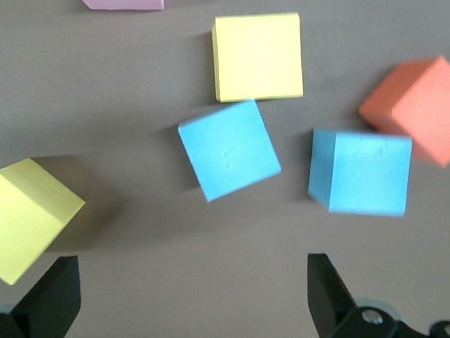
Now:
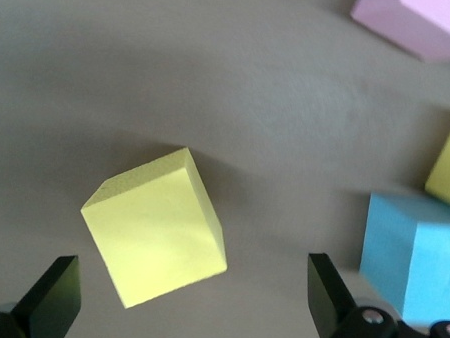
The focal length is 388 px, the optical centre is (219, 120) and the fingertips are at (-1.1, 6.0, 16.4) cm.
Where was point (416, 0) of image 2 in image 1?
out of view
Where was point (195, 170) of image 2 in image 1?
[33, 169]
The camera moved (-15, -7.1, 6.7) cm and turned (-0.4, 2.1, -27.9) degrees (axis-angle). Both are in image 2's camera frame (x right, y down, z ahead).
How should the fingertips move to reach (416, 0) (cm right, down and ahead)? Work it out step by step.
Match in image 1: out of view, so can't triangulate
Estimated depth: about 20.3 cm
Right of the camera = (x - centre x) * depth / focal length = (416 - 219) * 20.3 / 388 = 10.3 cm
Down from the camera = (y - centre y) * depth / focal length = (0 - 120) * 20.3 / 388 = -6.3 cm
From the fingertips = (right, down, depth) - fingertips = (10.3, -6.3, 20.3) - (-1.1, 6.0, 16.4) = (11.4, -12.3, 3.9) cm
If I closed now, would that point be between the fingertips? no
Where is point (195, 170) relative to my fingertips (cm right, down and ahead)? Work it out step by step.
Match in image 1: (33, 169)
Lens distortion: small
With the camera's turn undone = (33, 169) rotated by (0.4, -2.1, 27.9) degrees = (15, 69)
Shift in x = 15 - 195 = -180 px
Pixels from centre = 15 - 219 = -204 px
Depth = (focal length * move right - pixels from centre * move ahead) / shift = (388 * (-15) - (-204) * 6.7) / (-180) = (-5820 - (-1366.8)) / (-180) = -4453.2 / (-180) = 24.7 cm
Right of the camera = (x - centre x) * depth / focal length = (195 - 219) * 24.7 / 388 = -1.5 cm
Down from the camera = (y - centre y) * depth / focal length = (170 - 120) * 24.7 / 388 = 3.2 cm
From the fingertips = (right, down, depth) - fingertips = (-1.5, 3.2, 24.7) - (-1.1, 6.0, 16.4) = (-0.4, -2.8, 8.3) cm
If I closed now, would that point be between the fingertips? no
